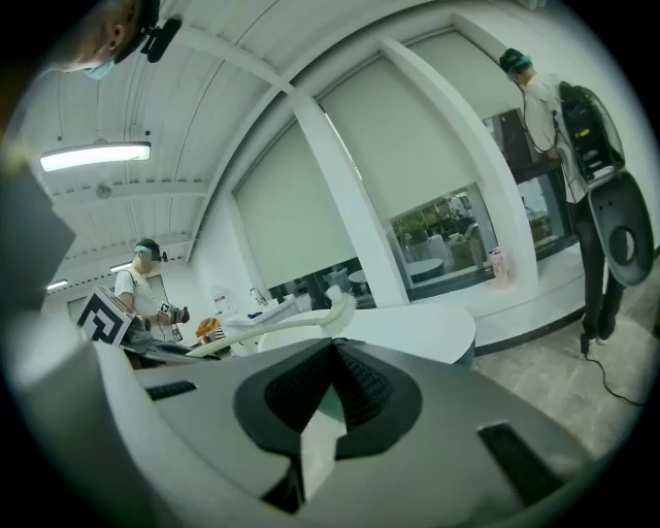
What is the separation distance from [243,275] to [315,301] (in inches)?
43.34

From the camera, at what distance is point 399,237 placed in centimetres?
126.1

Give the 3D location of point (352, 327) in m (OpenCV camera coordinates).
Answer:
(0.157, 0.488, 1.139)

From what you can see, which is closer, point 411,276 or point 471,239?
point 471,239

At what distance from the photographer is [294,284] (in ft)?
6.563

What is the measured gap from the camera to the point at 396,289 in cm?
100.6

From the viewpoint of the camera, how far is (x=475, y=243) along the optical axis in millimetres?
953

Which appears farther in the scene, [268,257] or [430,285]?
[268,257]

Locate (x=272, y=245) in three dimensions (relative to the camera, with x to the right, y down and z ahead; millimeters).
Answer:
(-687, -206, 1758)

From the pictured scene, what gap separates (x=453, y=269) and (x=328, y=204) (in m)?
1.169

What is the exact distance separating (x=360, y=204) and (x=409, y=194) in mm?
354

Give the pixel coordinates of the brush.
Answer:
(299, 323)

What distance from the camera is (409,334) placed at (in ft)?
2.949

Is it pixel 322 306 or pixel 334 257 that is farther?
pixel 322 306

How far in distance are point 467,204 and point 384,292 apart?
93.7 cm

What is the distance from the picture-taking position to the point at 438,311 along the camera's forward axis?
782 millimetres

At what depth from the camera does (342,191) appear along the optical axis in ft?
3.478

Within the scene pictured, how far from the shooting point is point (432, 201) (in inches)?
35.53
